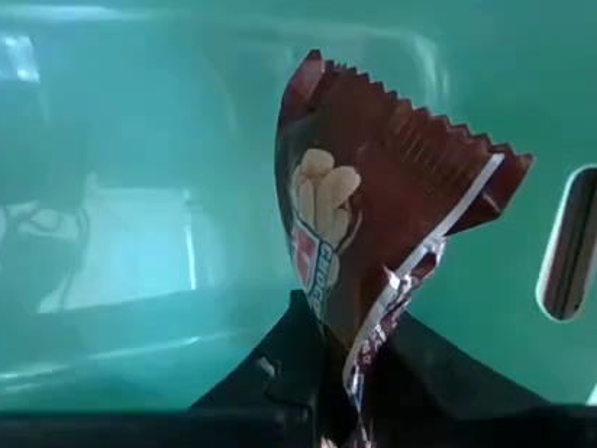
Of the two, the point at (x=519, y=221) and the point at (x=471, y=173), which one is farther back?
The point at (x=519, y=221).
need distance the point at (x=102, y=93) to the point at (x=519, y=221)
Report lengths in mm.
126 millimeters.
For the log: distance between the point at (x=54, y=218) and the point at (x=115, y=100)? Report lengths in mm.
38 millimeters.
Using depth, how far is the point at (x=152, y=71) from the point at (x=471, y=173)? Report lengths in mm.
99 millimeters.
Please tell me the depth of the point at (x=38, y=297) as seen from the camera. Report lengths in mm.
143 millimeters.
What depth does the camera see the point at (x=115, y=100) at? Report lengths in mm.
130 millimeters.
